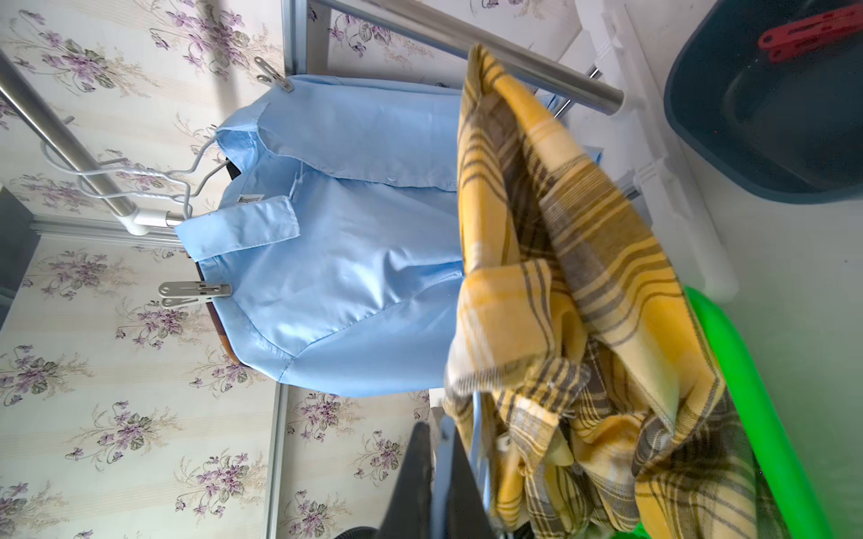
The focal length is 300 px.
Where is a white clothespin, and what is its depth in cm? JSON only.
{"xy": [181, 293], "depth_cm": 28.9}
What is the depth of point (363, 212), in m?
0.363
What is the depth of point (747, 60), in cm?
25.4
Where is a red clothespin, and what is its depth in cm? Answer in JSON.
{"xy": [786, 41], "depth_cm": 22.1}
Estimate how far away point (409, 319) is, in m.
0.348
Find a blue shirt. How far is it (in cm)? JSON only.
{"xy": [328, 238], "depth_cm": 34.5}
